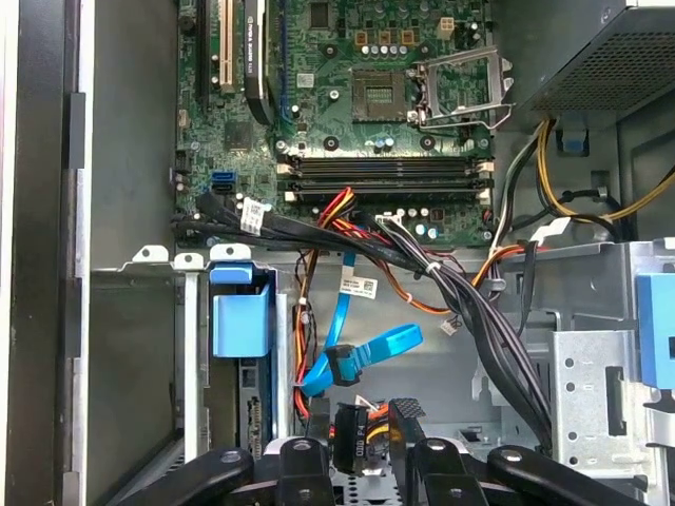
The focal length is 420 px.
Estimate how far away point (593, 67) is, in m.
0.241
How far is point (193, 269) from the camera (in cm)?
18.0
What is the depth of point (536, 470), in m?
0.103
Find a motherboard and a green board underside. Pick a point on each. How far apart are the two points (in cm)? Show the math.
Motherboard: pixel (301, 94), depth: about 33.1 cm
Green board underside: pixel (222, 137), depth: about 32.8 cm
Gap in the image plane: about 7.1 cm
Depth gap = 33.1 - 32.8 = 0.3 cm
Distance = sqrt(gap in the image plane^2 + depth gap^2) = sqrt(7.1^2 + 0.3^2) = 7.1 cm
